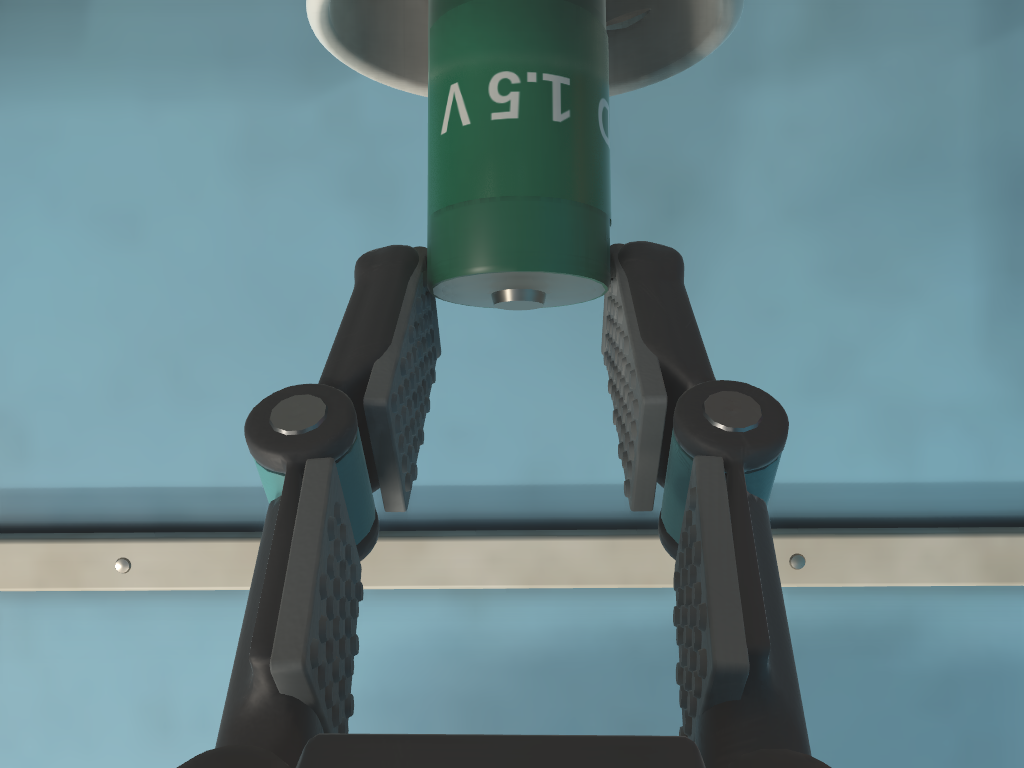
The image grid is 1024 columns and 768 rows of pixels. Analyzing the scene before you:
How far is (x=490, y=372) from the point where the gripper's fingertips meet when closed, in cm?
15.7

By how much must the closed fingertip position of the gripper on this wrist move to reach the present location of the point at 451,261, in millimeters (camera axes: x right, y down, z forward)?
(-11, -13, -10)

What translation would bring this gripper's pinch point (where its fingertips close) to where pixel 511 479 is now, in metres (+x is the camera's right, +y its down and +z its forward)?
(-0.001, 0.044, 0.158)

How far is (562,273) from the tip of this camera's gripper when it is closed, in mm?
18

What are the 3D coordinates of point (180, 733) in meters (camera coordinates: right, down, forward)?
(-0.129, 0.136, 0.298)

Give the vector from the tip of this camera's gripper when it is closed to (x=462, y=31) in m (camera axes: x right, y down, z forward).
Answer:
(-0.009, -0.052, -0.009)

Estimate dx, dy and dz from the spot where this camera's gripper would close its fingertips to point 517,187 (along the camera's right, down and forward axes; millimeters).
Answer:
(0, -24, -14)

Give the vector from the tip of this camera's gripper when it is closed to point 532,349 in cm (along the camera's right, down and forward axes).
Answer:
(0.7, -0.6, 15.6)

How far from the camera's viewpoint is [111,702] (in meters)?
0.298

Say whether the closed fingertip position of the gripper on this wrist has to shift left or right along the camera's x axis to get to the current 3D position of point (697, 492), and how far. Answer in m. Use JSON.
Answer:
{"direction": "right", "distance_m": 0.021}

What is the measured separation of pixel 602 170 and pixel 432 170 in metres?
0.029

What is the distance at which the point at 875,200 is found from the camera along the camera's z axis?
0.289 meters

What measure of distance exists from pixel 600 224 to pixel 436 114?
0.111 ft

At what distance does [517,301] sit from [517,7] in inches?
1.89

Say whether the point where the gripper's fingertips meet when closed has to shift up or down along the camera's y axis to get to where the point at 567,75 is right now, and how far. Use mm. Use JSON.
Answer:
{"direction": "up", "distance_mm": 44}

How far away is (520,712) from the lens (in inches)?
11.68

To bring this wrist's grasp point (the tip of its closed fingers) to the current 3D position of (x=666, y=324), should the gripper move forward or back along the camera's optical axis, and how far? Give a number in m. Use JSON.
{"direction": "back", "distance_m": 0.018}

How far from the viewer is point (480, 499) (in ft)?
0.965

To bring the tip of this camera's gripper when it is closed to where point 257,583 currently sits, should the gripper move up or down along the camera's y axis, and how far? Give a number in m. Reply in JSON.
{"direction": "down", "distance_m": 0.031}

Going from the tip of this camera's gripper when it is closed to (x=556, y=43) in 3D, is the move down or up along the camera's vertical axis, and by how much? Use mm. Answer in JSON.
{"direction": "up", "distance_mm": 49}
